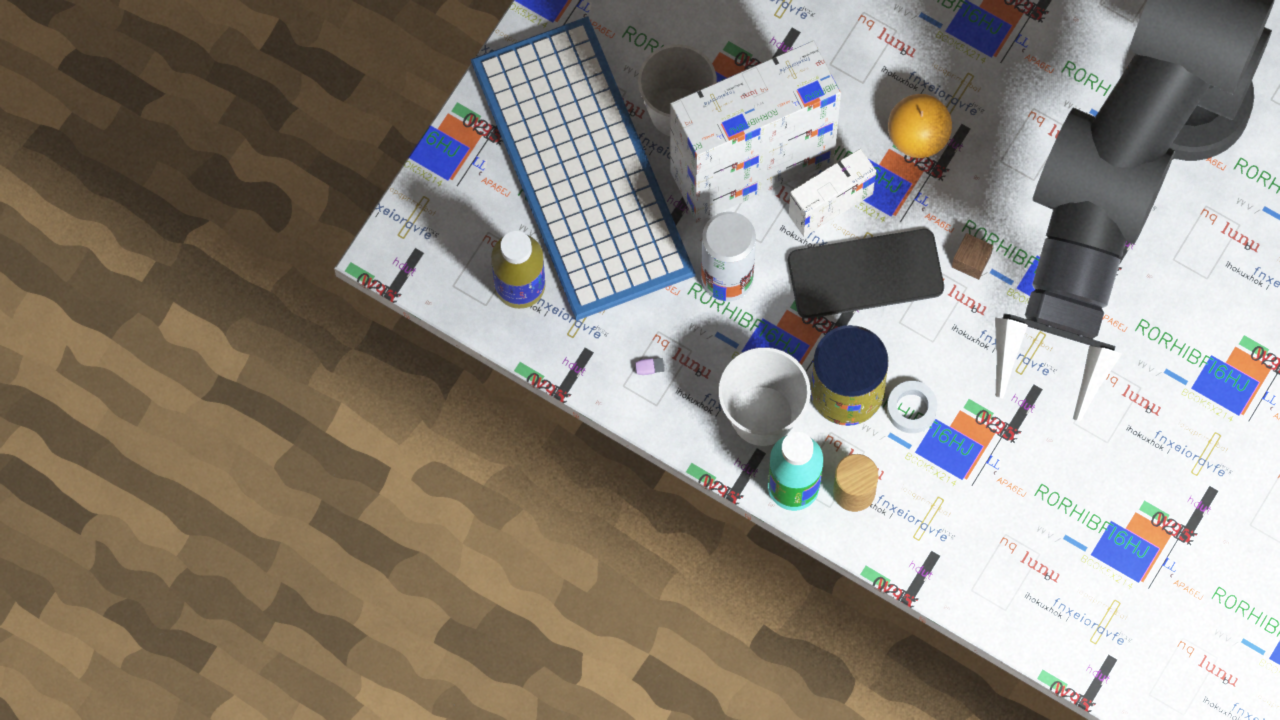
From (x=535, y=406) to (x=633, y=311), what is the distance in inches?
35.61

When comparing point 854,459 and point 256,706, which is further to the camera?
point 256,706

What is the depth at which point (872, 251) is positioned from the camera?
15.088ft

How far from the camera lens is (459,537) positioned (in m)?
5.432

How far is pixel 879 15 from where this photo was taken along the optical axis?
4.684 m

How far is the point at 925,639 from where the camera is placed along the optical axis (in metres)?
5.392

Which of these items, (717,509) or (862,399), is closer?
(862,399)

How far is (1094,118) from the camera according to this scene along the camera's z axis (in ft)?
14.100

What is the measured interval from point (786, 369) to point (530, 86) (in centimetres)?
41.3

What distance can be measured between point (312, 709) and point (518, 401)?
17.78 inches

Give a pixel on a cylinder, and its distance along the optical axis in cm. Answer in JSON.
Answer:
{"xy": [855, 482], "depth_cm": 446.8}

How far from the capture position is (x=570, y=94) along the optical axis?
4.642 meters

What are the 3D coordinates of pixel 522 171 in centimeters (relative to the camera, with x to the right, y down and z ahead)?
(-12.0, -19.3, 462.1)

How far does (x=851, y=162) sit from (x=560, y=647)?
104.1 cm

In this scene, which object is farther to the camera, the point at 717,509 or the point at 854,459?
the point at 717,509

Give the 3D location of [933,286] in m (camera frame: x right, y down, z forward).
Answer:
(0.298, -0.075, 4.587)

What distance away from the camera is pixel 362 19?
5.631 meters

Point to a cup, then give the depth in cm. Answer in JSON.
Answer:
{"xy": [764, 394], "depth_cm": 455.9}

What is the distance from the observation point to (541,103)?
15.220 ft
